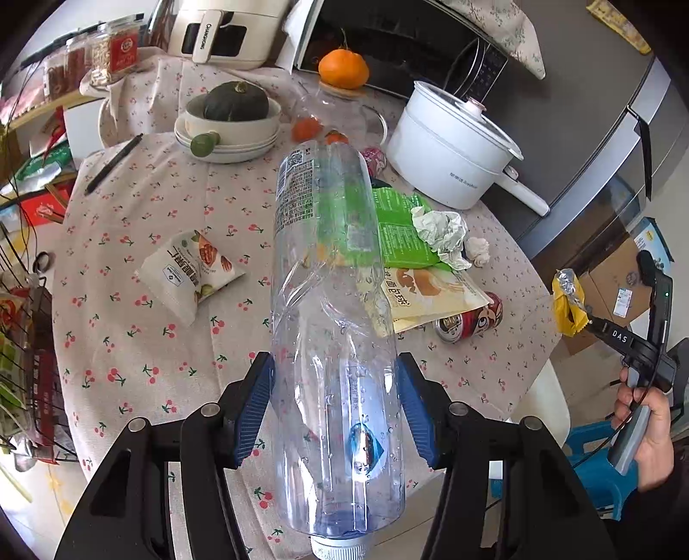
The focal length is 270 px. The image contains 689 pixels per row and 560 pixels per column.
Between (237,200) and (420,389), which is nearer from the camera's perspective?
(420,389)

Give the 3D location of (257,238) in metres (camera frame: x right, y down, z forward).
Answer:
(-0.088, -0.059, 0.281)

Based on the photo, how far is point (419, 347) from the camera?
0.276 meters

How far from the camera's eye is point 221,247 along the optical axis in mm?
257

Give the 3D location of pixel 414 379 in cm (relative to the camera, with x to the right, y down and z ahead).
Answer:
(2.8, 3.3, 9.1)

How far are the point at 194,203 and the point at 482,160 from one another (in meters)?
0.430

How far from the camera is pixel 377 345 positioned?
10.9cm

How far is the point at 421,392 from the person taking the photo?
82mm

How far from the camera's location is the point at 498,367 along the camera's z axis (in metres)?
0.299

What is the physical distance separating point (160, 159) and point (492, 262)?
22.94 inches

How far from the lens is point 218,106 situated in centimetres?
26.9

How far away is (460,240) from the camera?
26.5 centimetres

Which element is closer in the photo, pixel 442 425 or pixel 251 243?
pixel 442 425

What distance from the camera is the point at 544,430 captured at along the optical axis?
54mm

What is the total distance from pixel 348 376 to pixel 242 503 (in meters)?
0.147

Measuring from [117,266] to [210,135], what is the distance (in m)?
0.191

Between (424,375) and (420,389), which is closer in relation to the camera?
(420,389)
